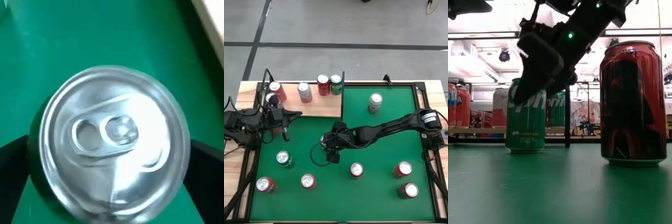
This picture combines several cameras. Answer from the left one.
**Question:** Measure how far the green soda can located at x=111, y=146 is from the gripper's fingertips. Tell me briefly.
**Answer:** 3.9 cm from the fingertips.

